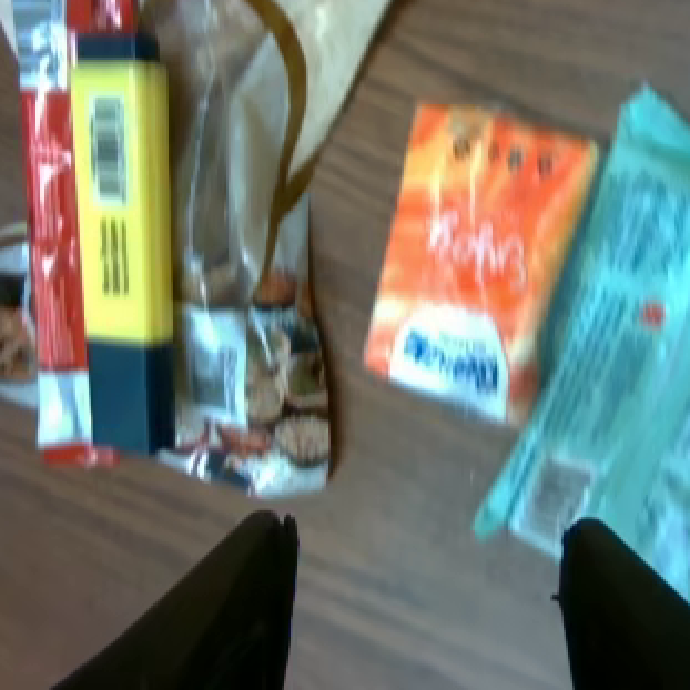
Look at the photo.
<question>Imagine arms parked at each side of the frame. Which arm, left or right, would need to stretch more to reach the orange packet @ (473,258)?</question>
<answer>left</answer>
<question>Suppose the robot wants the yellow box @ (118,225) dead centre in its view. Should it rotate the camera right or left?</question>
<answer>left</answer>
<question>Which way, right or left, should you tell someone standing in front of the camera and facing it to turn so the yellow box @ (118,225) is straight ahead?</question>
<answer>right</answer>
